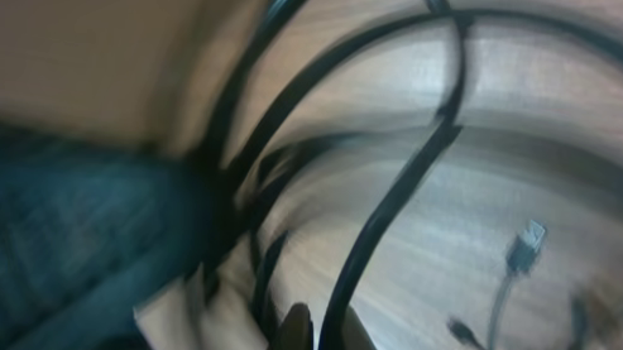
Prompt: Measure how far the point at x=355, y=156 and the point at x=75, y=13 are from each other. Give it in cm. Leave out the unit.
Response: 55.6

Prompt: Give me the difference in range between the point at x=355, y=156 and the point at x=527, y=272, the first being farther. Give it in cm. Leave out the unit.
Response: 14.1

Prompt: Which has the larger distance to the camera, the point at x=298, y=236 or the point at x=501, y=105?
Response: point at x=298, y=236

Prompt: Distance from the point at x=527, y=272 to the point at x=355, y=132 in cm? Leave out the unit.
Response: 21.5

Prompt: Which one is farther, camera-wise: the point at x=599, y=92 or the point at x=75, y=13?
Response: point at x=75, y=13

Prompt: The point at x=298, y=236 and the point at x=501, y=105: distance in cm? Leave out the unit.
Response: 25.2

